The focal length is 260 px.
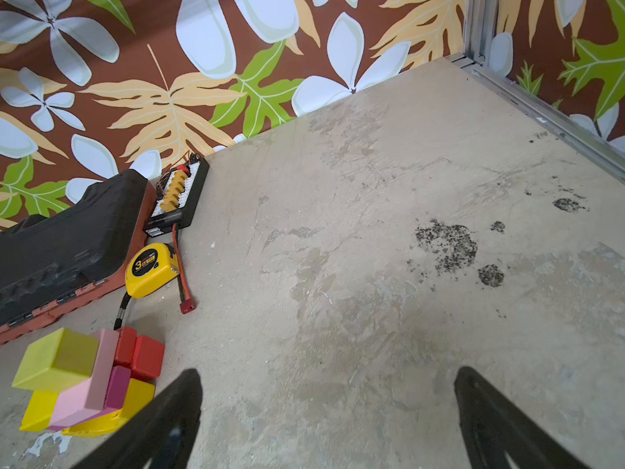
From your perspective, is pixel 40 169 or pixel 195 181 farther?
pixel 40 169

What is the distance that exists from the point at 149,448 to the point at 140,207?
15.85 inches

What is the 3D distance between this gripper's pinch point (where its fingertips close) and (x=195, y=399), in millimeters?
45

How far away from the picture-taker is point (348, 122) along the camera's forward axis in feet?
1.360

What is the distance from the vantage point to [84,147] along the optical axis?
1.683 feet

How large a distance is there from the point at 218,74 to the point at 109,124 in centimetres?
21.6

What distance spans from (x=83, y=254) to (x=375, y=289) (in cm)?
33.6

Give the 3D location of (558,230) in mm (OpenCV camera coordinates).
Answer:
(209, -4, 211)

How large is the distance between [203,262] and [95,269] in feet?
0.388

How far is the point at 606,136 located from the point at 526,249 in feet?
0.746

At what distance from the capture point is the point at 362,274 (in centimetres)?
25.0

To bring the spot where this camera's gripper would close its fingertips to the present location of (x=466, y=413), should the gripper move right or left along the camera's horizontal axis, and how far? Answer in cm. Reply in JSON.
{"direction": "right", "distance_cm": 4.6}

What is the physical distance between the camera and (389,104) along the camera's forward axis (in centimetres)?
40.7

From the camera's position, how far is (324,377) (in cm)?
21.0

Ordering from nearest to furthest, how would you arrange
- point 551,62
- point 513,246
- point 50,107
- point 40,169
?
1. point 513,246
2. point 551,62
3. point 50,107
4. point 40,169

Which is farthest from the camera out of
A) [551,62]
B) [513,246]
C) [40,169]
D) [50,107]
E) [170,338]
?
[40,169]

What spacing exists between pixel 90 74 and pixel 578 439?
2.214 feet

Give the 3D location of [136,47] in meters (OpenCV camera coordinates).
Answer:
(-0.267, -0.267, 0.415)

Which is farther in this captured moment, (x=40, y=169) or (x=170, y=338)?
(x=40, y=169)

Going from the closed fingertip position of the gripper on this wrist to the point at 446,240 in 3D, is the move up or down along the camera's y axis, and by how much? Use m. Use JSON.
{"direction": "up", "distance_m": 0.044}

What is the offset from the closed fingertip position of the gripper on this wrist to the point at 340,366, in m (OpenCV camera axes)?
(0.019, 0.048, 0.116)

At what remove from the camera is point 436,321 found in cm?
20.4

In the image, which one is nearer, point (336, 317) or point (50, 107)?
point (336, 317)

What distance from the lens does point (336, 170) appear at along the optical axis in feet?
1.165

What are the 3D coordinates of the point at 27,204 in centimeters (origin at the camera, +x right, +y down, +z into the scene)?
(-59.0, -5.8, 58.1)

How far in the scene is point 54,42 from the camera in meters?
0.400

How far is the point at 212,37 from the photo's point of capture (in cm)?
41.6
